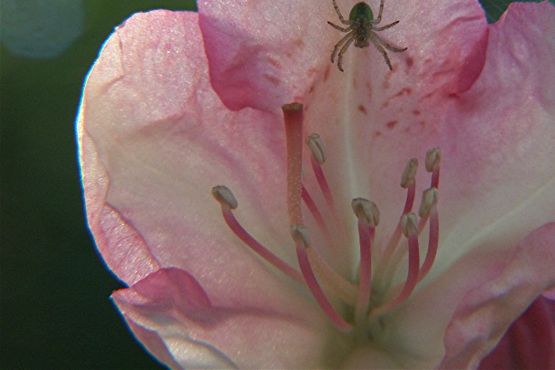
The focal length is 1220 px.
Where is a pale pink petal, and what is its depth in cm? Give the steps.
Position in the image: (179, 171)
Endpoints: (113, 34), (283, 360)
Size in the image = sqrt((283 - 113)^2 + (360 - 34)^2) = 368 px
Real size ≈ 4.0 cm
Depth = focal length * real size / size in the image = 1220 * 4.0 / 368 = 13.3 cm
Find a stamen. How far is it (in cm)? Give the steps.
Position in the image: (365, 253)
Endpoints: (362, 322), (366, 199)
Size in the image = sqrt((366 - 362)^2 + (322 - 199)^2) = 123 px
Real size ≈ 1.3 cm
Depth = focal length * real size / size in the image = 1220 * 1.3 / 123 = 12.9 cm
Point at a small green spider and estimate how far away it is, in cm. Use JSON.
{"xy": [362, 31], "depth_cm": 13.2}
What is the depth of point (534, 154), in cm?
13.1
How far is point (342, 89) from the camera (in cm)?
13.8
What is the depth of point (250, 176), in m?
0.134
